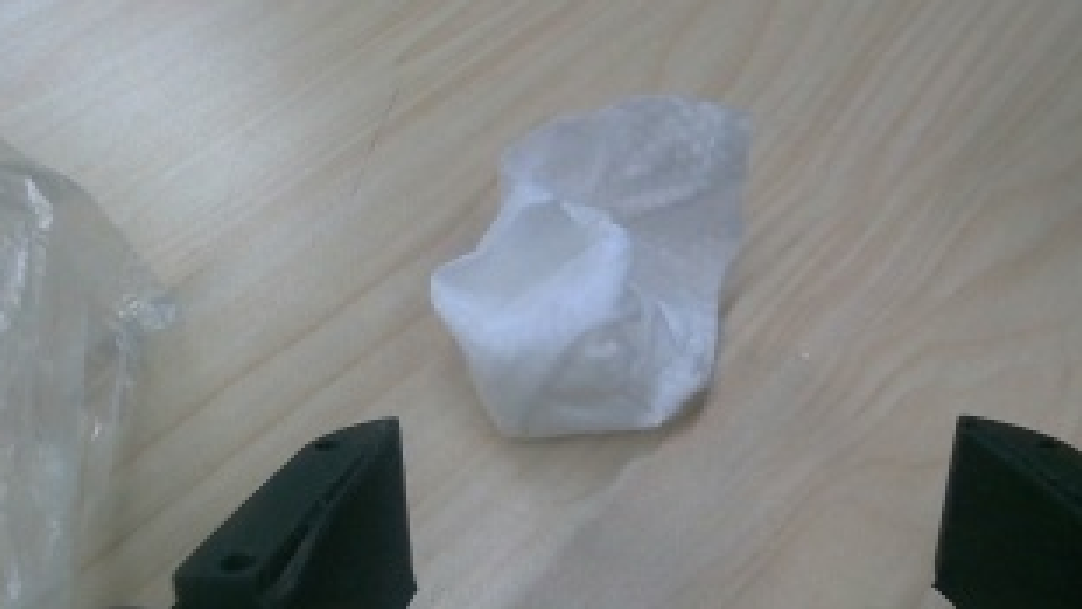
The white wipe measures 6 cm across.
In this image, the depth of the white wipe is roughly 15 cm.
